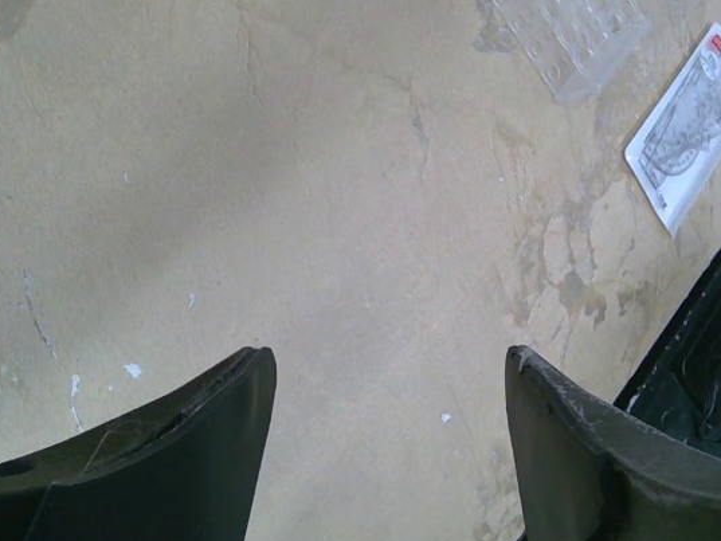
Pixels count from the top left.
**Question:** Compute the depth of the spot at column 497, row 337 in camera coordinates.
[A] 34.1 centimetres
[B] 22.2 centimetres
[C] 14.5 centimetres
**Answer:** A

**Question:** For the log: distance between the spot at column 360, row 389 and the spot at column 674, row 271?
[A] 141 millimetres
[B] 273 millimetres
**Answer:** B

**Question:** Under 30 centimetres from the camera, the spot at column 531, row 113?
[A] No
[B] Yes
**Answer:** A

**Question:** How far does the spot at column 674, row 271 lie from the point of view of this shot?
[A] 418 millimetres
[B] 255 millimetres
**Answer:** A

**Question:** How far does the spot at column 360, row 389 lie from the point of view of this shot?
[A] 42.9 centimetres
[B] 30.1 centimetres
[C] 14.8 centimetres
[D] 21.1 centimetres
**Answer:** B

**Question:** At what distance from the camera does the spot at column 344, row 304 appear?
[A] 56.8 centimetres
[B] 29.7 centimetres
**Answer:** B

